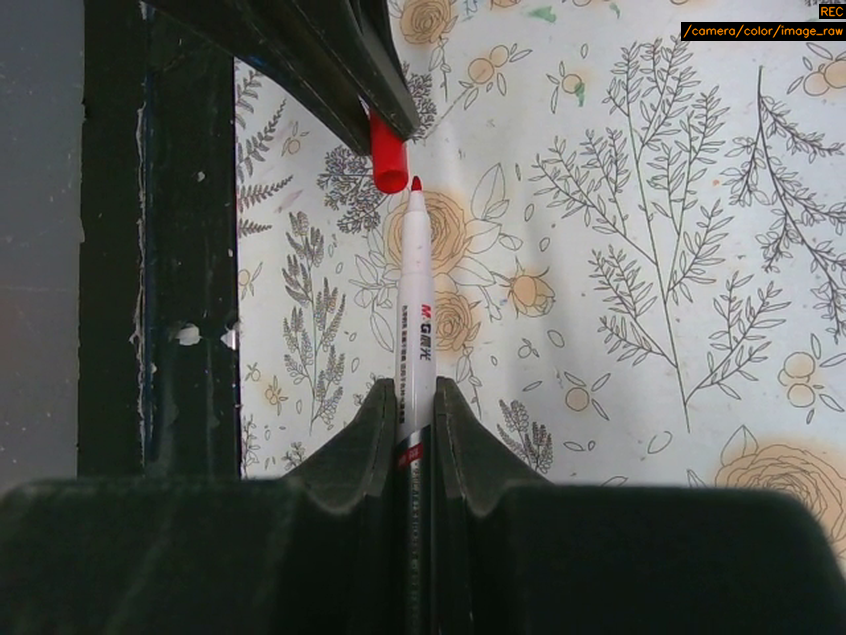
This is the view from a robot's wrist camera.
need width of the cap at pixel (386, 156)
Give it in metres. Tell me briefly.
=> Roughly 0.011 metres.
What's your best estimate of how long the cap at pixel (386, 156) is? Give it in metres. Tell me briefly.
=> About 0.022 metres.
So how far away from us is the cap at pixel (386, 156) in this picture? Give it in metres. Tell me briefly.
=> Somewhere near 0.158 metres.
